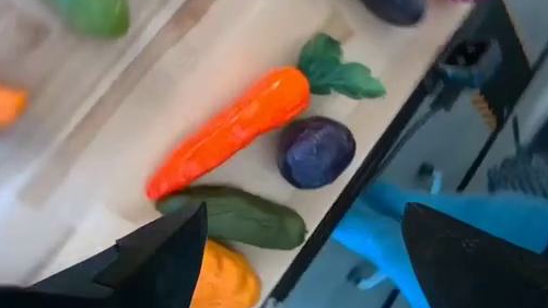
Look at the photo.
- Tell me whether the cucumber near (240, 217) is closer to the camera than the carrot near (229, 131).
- Nope
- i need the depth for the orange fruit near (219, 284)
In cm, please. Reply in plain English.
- I'd say 25.6 cm.
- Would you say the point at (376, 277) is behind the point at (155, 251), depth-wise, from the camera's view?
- Yep
